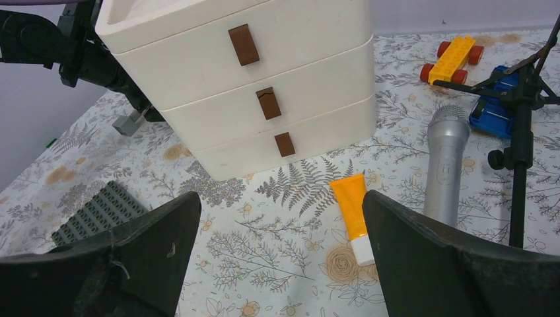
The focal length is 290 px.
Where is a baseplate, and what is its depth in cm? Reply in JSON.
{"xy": [111, 208], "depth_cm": 47.0}
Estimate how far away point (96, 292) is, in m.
0.067
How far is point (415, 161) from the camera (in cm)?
37.8
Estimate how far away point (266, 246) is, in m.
0.362
